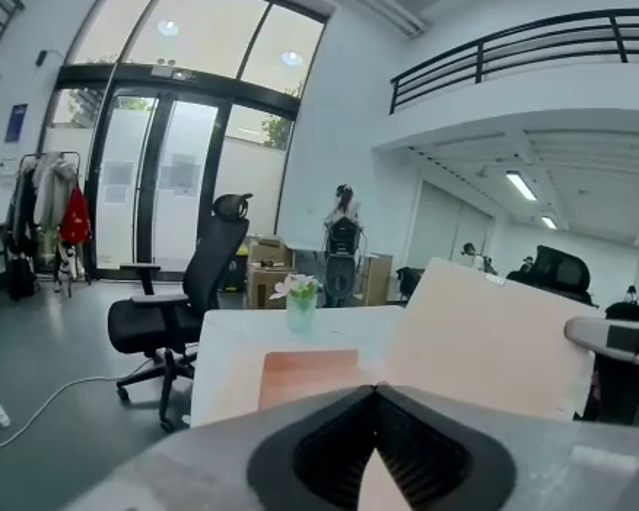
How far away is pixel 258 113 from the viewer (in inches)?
108.99

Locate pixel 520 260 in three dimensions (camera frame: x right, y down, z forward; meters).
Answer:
(4.595, 0.031, 3.782)

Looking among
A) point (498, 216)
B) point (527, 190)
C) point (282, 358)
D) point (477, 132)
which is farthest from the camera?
point (498, 216)

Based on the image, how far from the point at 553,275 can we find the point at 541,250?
0.413ft

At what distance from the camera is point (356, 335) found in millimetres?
555

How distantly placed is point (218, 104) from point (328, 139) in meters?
1.535

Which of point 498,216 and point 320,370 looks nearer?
point 320,370

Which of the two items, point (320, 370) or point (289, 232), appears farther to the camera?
point (289, 232)

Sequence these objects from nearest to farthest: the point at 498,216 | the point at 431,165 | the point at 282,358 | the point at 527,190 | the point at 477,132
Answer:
1. the point at 282,358
2. the point at 477,132
3. the point at 527,190
4. the point at 431,165
5. the point at 498,216

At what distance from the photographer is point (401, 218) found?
11.705 feet

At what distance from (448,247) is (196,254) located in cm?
457.2

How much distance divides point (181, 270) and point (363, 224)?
2.651 m

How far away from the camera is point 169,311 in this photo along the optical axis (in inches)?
33.50

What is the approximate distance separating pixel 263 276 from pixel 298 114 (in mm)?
2248

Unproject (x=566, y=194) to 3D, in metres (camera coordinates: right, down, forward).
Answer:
(4.097, -1.186, 2.251)

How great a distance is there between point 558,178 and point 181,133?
5.233m

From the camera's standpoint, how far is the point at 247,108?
8.866 ft

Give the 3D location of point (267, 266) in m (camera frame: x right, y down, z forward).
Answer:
(-0.570, 0.116, 2.439)

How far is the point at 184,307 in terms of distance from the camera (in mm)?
1187

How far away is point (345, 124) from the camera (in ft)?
9.583

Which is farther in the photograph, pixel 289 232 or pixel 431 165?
pixel 431 165

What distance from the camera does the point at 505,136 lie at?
1.832 m

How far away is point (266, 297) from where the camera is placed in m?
2.272
